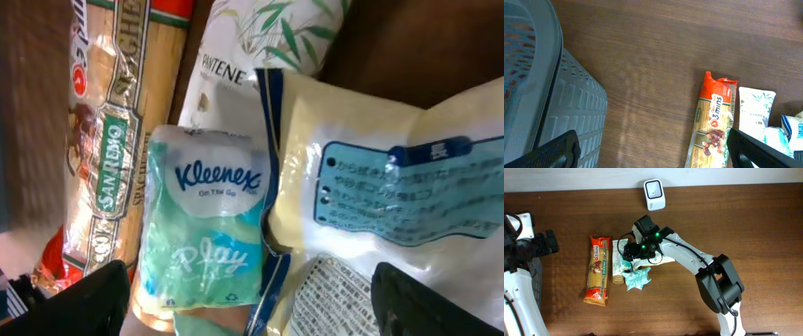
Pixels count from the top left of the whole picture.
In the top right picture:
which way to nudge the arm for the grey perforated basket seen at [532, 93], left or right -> Left
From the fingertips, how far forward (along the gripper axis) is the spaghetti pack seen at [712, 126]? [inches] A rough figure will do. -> Approx. 7 in
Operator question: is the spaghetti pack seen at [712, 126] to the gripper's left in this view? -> No
